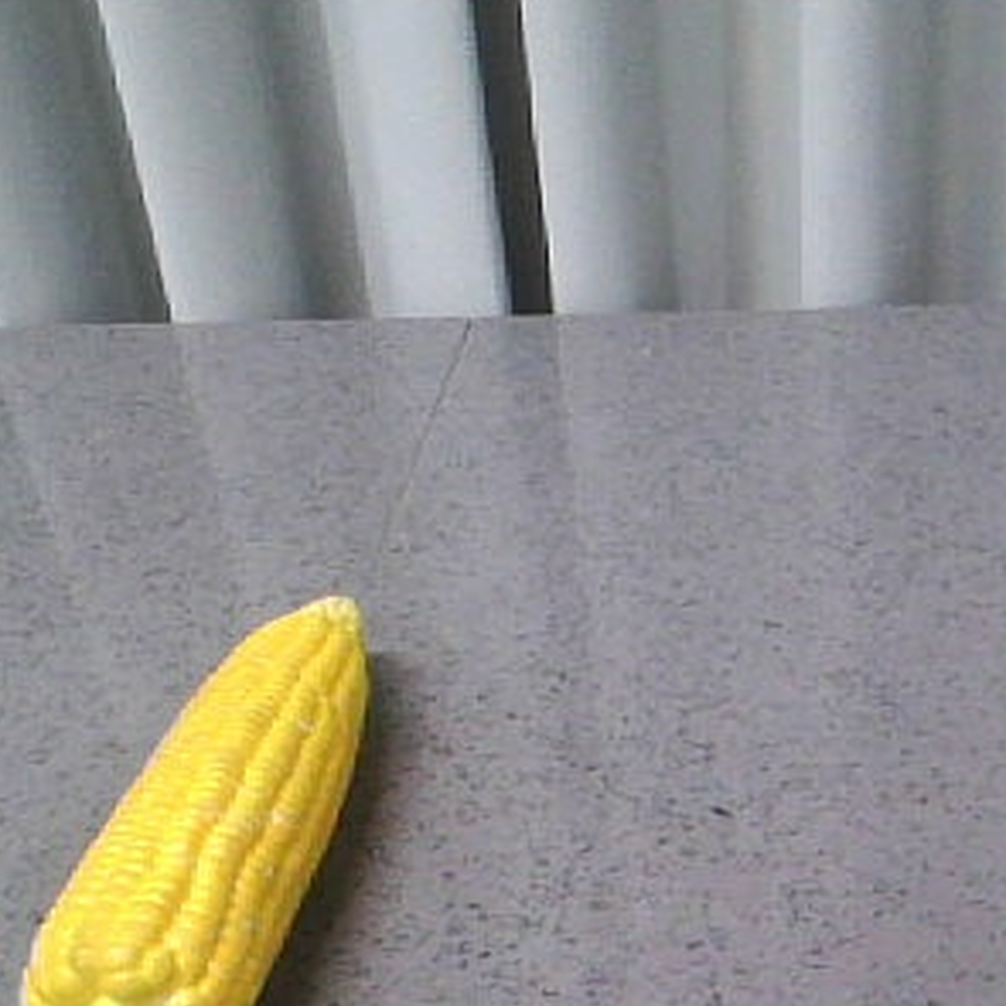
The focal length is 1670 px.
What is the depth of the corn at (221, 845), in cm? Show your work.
Physical span ≈ 4.5 cm
Endpoints: (125, 800), (304, 884)
Span in pixels = √((304 - 125)² + (884 - 800)²) = 198 px
Distance from the camera = focal length × physical span / span in pixels = 1670 × 4.5 / 198 = 38.0 cm
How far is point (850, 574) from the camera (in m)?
0.56
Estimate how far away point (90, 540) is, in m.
0.59
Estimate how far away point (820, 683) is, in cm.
50.5
